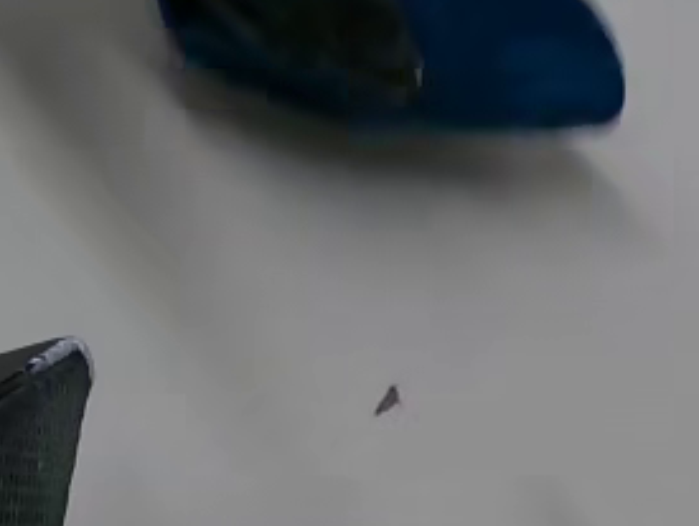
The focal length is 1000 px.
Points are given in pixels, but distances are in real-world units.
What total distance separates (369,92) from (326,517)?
3.15 inches

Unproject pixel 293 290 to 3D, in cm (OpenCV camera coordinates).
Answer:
(-1.1, 0.5, 18.7)

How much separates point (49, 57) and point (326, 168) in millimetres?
62

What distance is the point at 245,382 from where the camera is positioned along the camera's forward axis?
17.5cm

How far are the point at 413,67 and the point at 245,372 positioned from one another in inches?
2.44

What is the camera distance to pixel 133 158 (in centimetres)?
19.6

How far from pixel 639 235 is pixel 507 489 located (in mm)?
69

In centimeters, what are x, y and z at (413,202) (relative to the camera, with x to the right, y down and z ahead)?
(1.3, -1.2, 20.5)

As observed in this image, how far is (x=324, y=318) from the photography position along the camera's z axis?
186mm

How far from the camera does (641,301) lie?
0.203 metres

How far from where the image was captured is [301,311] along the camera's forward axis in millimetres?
186

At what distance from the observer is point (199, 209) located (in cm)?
19.3

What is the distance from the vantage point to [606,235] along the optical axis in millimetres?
211

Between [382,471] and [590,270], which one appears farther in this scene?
[590,270]

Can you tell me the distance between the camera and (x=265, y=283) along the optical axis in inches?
7.37

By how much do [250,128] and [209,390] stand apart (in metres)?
0.060

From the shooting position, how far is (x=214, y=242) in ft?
0.623

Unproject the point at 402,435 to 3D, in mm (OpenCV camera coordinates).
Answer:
(9, 31, 176)

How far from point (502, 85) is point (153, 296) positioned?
3.11 inches
